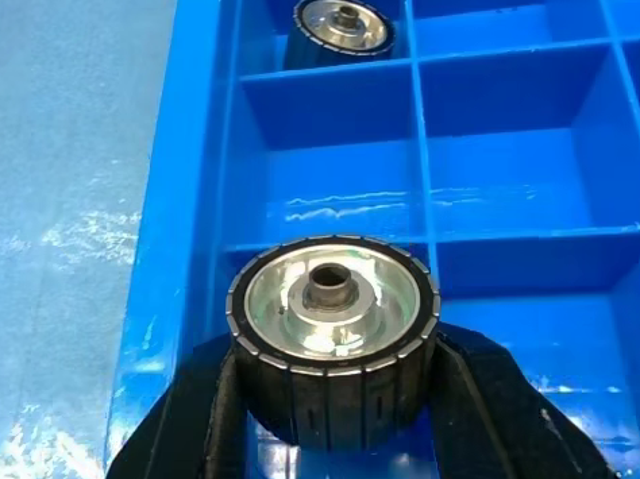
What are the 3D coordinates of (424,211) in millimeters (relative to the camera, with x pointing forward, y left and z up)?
(130, -25, 7)

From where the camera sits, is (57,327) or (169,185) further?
(57,327)

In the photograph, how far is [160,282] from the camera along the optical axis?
105 millimetres

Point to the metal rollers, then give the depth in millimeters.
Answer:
(330,319), 94 millimeters

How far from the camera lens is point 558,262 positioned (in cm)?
13.6

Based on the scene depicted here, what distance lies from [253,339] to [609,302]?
4.12 inches

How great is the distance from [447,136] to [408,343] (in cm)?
10.4

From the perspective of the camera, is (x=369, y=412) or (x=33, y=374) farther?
(x=33, y=374)

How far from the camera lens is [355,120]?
0.566 feet

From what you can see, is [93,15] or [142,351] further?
[93,15]

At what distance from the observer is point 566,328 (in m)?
0.146

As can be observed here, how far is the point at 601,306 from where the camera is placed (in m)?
0.147

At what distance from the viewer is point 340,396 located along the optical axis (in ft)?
0.290

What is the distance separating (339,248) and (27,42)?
0.701 ft

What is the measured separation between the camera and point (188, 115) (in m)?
0.131

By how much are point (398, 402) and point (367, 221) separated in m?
0.083

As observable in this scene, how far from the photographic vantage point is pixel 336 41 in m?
0.172

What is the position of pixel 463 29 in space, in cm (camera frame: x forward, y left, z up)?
(20.1, -5.2, 7.6)
